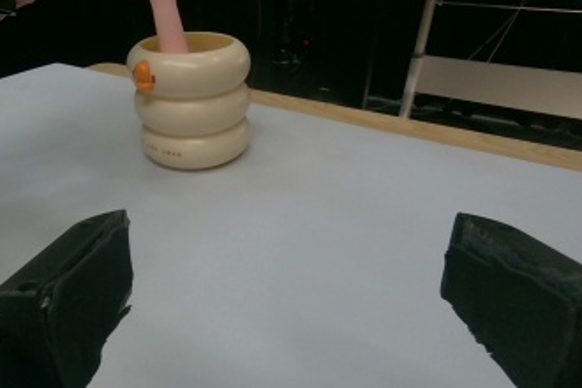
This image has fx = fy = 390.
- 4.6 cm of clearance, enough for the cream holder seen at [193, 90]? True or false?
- False
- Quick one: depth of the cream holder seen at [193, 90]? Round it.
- ~30 cm
